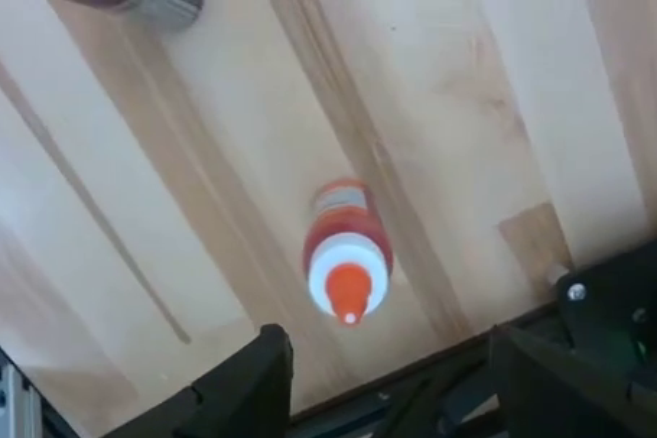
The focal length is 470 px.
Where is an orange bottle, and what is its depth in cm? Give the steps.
Position in the image: (348, 258)
Endpoints: (303, 252), (392, 252)
Apparent size = 392 - 303 = 89 px
Physical size ≈ 3.2 cm
Depth = focal length × physical size / apparent size = 470 × 3.2 / 89 = 16.9 cm
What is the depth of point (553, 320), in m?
0.25
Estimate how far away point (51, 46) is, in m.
0.22
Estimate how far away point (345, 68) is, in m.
0.22
